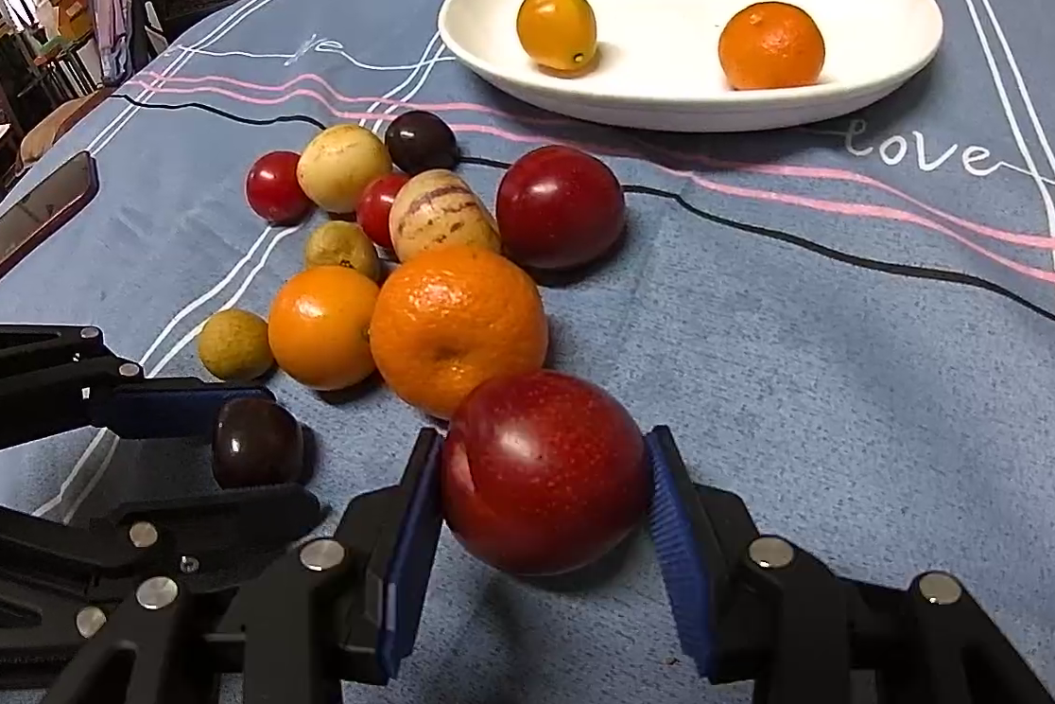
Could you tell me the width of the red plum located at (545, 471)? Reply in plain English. Measured across, the red plum located at (545, 471) comes to 4.0 centimetres.
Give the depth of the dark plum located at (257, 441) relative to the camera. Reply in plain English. The depth of the dark plum located at (257, 441) is 14.1 centimetres.
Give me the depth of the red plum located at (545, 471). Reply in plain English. From the lens, the red plum located at (545, 471) is about 9.9 centimetres away.
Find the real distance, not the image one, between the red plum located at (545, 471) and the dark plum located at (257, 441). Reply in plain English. Measured in 3D, the distance from the red plum located at (545, 471) to the dark plum located at (257, 441) is 9.0 centimetres.
